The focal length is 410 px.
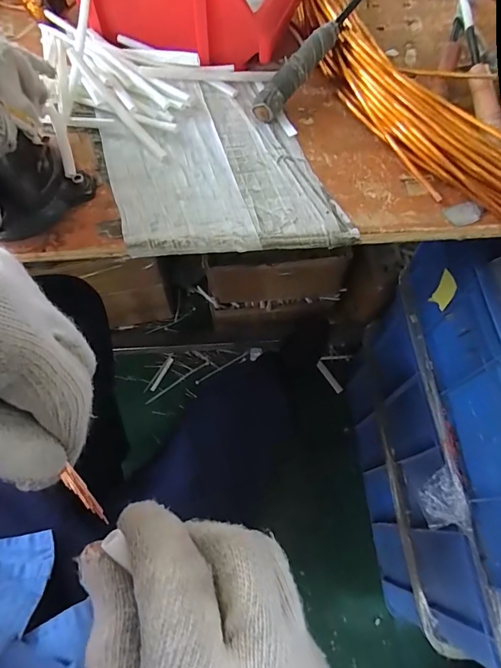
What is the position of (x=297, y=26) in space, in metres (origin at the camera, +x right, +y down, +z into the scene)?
(0.062, -0.409, 0.527)

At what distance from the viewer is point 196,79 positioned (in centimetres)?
46.1

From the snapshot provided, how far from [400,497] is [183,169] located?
0.728 meters

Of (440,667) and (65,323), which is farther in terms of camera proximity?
(440,667)

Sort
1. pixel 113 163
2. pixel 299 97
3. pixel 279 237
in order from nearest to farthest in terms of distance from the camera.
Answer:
pixel 279 237 < pixel 113 163 < pixel 299 97

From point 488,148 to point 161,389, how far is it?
36.83 inches

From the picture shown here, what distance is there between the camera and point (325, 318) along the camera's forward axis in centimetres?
104.9

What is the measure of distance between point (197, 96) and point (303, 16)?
209mm

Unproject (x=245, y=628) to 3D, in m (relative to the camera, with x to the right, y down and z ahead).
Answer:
(-0.002, 0.099, 0.142)

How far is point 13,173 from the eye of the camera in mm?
338

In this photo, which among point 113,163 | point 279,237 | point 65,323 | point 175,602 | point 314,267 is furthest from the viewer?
point 314,267

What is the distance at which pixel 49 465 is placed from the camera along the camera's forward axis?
0.157 m

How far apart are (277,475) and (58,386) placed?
1.051m

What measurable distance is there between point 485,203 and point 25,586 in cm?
54.5

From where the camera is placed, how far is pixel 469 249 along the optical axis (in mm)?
566

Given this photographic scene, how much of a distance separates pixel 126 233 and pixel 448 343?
459 mm

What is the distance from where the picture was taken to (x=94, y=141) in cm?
43.0

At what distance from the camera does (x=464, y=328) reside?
1.771 feet

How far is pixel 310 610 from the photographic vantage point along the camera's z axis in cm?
96.0

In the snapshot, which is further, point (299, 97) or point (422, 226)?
point (299, 97)

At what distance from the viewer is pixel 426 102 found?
17.16 inches

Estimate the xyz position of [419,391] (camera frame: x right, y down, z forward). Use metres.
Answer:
(0.303, 0.101, 0.742)

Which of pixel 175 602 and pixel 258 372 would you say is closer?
pixel 175 602
